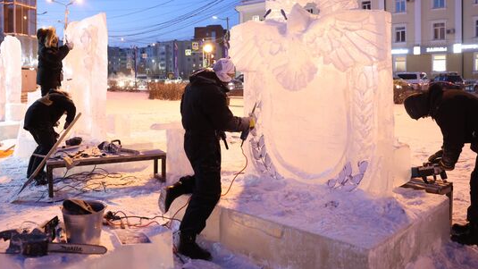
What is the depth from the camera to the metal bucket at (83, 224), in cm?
285.9
